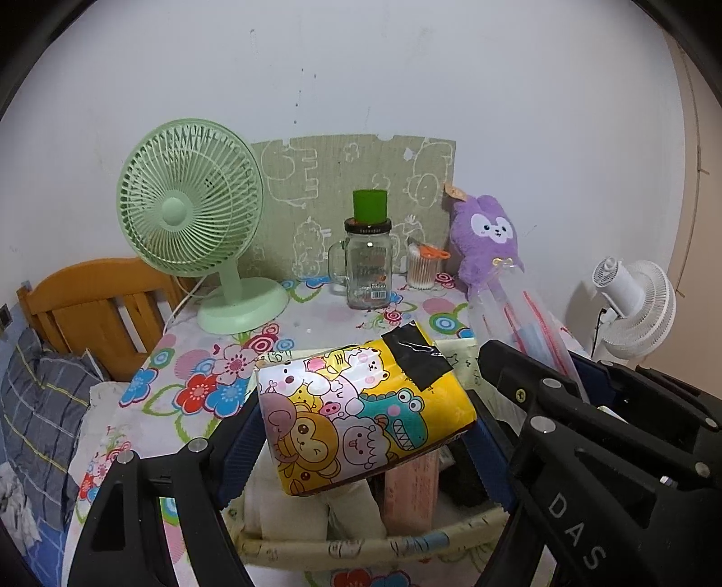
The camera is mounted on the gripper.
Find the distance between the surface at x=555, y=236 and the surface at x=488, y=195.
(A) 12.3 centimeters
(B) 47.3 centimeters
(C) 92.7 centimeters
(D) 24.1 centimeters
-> D
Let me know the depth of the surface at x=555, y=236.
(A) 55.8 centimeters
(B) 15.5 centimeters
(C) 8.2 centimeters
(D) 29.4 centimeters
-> A
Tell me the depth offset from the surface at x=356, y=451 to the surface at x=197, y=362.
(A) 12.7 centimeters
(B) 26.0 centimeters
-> B
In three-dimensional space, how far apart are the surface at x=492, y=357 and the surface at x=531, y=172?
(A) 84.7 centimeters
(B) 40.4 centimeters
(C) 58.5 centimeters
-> C
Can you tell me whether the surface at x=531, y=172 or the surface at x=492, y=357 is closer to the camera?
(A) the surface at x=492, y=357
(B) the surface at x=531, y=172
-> A
